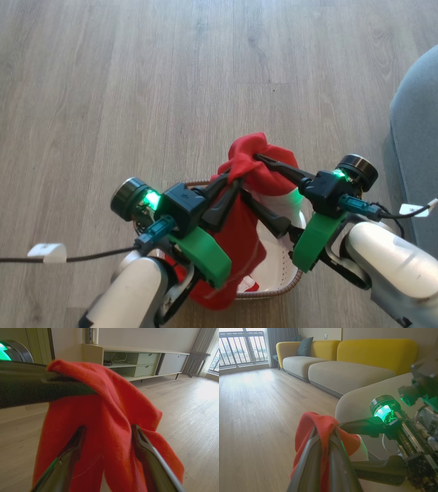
* **depth gap pixel [172, 390] vs the cloth seen at [107, 419] (m):** 1.68
* **the low sideboard seen at [143, 362] camera depth (m):** 1.49
* **line length the cloth seen at [107, 419] to pixel [144, 386] (m):** 1.84
* **depth at pixel [179, 363] (m):** 2.02
